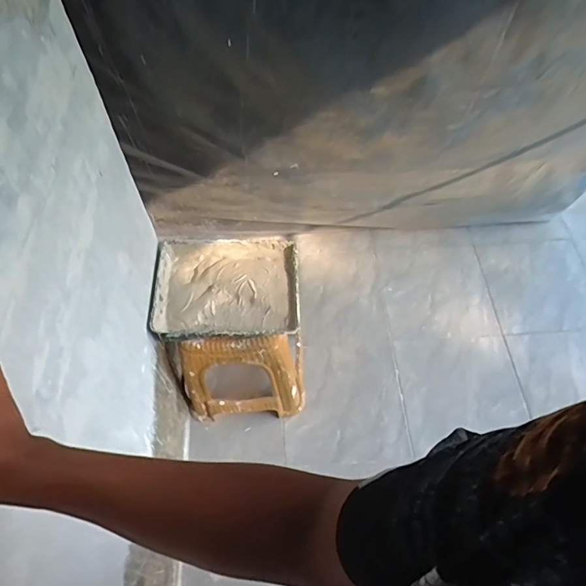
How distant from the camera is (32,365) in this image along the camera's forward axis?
599 mm

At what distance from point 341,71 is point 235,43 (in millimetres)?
233

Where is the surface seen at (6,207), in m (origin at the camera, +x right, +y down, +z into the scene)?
(-0.339, -0.101, 0.554)

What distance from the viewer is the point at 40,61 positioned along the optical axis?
2.134ft

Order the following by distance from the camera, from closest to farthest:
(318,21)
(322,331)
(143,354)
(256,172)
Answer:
(318,21) → (143,354) → (256,172) → (322,331)

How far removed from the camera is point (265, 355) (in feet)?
3.932

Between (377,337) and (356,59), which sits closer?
(356,59)

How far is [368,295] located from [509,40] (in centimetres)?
89.7

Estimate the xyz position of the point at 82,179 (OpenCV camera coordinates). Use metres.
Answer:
(-0.345, -0.186, 0.769)

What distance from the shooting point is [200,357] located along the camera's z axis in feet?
3.904

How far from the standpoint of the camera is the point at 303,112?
3.772 feet

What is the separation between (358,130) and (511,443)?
1099mm

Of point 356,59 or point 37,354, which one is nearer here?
point 37,354

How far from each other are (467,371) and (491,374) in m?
0.078

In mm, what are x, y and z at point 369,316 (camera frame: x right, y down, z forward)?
(271, 83, 1670)

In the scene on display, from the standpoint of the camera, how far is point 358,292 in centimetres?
172.0

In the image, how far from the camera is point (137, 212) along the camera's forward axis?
106.2 cm

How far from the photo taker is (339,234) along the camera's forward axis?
180.2cm

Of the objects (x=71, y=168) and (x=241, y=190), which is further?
(x=241, y=190)

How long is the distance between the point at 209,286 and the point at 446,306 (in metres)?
0.894

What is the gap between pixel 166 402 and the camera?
1.242 metres

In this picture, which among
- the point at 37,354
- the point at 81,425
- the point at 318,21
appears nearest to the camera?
the point at 37,354

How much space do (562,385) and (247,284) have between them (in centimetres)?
107.8
